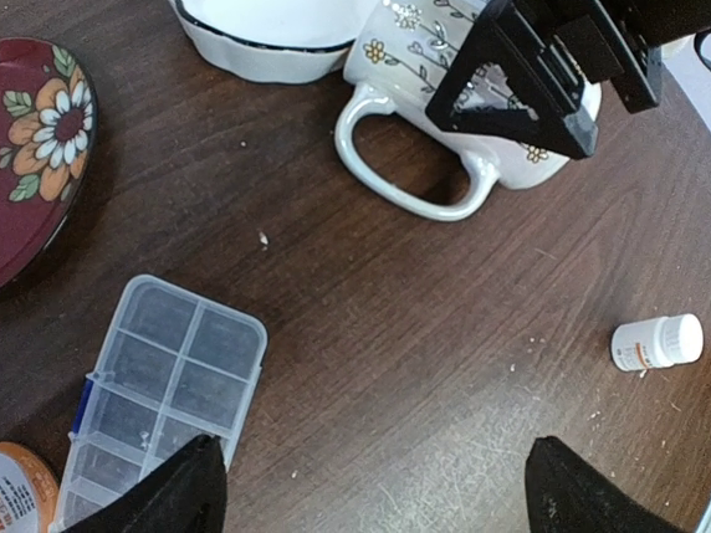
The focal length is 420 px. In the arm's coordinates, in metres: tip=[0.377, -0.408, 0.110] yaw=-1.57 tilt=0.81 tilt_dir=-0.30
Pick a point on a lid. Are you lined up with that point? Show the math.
Lid: pixel (175, 377)
Going straight down, the gripper lands at: (313, 427)
Gap right in the image ≈ -0.062 m
Gap up in the image ≈ 0.019 m
Image right, in the arm's axes = (cos(yaw), sin(yaw)) = (cos(-1.57), sin(-1.57)) = (0.001, -1.000)
Image up, in the arm's axes = (-sin(yaw), cos(yaw)) = (1.000, 0.001)
Move = gap right × image right + gap up × image up = -0.062 × (0.001, -1.000) + 0.019 × (1.000, 0.001) = (0.019, 0.062) m
New position = tip + move = (0.377, -0.408) + (0.019, 0.062) = (0.396, -0.346) m
Length of the move = √(0.019² + 0.062²) = 0.065 m
Lined up (within 0.02 m)? 0.065 ≥ 0.02, so no
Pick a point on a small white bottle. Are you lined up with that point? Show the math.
Small white bottle: pixel (661, 341)
Going straight down, the gripper lands at: (313, 427)
Gap right in the image ≈ 0.199 m
Gap up in the image ≈ 0.037 m
Image right, in the arm's axes = (cos(yaw), sin(yaw)) = (cos(-1.57), sin(-1.57)) = (0.001, -1.000)
Image up, in the arm's axes = (-sin(yaw), cos(yaw)) = (1.000, 0.001)
Move = gap right × image right + gap up × image up = 0.199 × (0.001, -1.000) + 0.037 × (1.000, 0.001) = (0.037, -0.199) m
New position = tip + move = (0.377, -0.408) + (0.037, -0.199) = (0.414, -0.607) m
Length of the move = √(0.037² + (-0.199)²) = 0.202 m
Lined up (within 0.02 m)? 0.202 ≥ 0.02, so no
